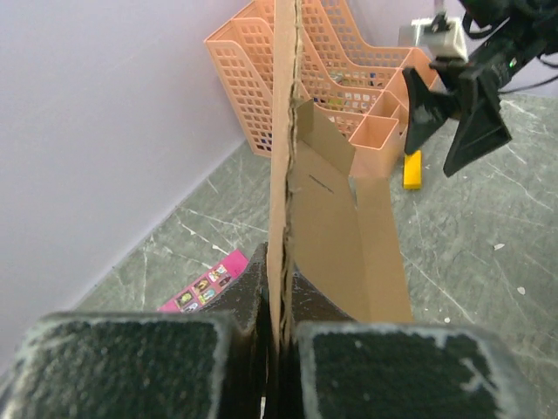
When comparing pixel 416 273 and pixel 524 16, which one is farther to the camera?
pixel 416 273

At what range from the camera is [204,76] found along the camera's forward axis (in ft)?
2.355

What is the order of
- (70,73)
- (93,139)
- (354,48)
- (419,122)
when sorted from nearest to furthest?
1. (419,122)
2. (70,73)
3. (93,139)
4. (354,48)

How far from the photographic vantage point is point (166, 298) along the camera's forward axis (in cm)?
61.7

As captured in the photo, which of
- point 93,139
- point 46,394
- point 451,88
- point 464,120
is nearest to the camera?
point 46,394

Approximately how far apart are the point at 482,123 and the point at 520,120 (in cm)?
34.8

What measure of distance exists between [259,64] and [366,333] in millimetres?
719

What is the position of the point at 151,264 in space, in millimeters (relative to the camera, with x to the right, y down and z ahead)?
(-254, 104, 682)

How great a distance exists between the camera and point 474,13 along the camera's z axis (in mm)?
408

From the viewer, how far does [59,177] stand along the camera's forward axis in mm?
582

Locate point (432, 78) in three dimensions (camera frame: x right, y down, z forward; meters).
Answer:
(0.341, -0.295, 0.746)

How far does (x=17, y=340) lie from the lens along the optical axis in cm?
62.8

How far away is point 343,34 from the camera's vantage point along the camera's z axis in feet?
2.635

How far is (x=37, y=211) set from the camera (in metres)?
0.575

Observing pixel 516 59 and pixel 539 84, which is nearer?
pixel 516 59

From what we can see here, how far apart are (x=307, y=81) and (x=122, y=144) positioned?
41.4 cm

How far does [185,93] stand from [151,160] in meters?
0.153

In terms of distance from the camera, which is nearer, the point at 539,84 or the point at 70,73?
the point at 70,73

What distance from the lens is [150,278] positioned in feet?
2.161

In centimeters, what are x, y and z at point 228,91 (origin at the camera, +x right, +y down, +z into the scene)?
(-9.8, -24.0, 67.9)

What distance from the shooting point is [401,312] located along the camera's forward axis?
1.570 ft

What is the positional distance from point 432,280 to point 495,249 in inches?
4.15

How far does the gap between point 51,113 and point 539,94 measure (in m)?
0.890
